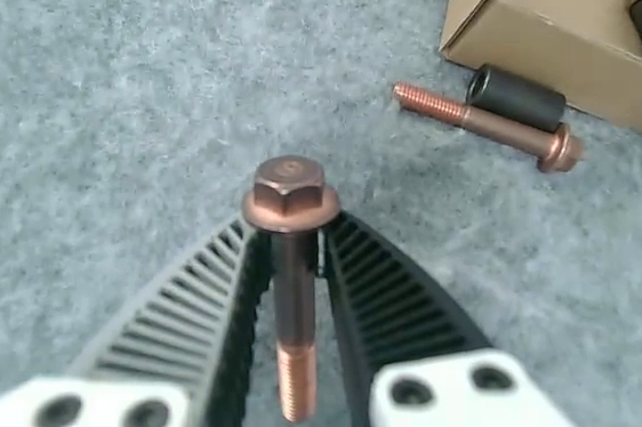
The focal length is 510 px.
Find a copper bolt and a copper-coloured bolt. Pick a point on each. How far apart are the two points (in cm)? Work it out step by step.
Copper bolt: at (556, 150), depth ≈ 18.8 cm
Copper-coloured bolt: at (289, 203), depth ≈ 11.3 cm
Difference in the image plane ≈ 9.1 cm
Depth difference = 18.8 - 11.3 = 7.5 cm
Straight-line distance = sqrt(difference in the image plane^2 + depth difference^2) = sqrt(9.1^2 + 7.5^2) = 11.8 cm
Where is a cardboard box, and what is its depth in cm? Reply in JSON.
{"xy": [551, 35], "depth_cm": 18.7}
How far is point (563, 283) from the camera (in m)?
0.177
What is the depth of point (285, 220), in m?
0.114
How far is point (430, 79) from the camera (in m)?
0.201
